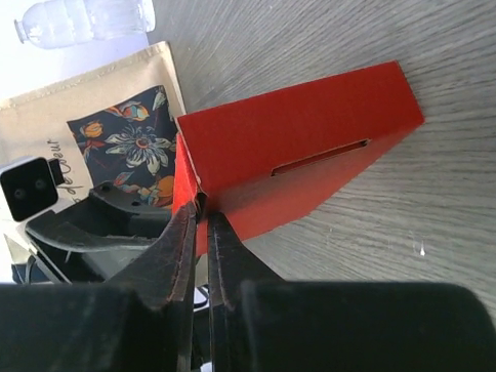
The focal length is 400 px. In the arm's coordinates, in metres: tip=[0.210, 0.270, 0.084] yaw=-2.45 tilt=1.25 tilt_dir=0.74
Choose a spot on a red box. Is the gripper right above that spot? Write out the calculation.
Red box: at (265, 156)
Where the gripper would land: (286, 196)
Gap right in the picture: about 0.006 m, after correcting for the viewing angle (in raw pixels, the point is left of the landing spot)
Gap up in the picture: about 0.037 m
Picture right, in the arm's axes = (cos(yaw), sin(yaw)) = (cos(-2.45), sin(-2.45)) = (-0.770, -0.638)
Picture up, in the arm's axes = (-sin(yaw), cos(yaw)) = (0.638, -0.770)
Move = gap right * picture right + gap up * picture up = 0.006 * (-0.770, -0.638) + 0.037 * (0.638, -0.770) = (0.019, -0.032) m
Target = tip + move = (0.210, 0.270) + (0.019, -0.032) = (0.229, 0.238) m
Distance to move = sqrt(0.019^2 + (-0.032)^2) = 0.037 m
Lined up (within 0.02 m)? 0.037 >= 0.02, so no
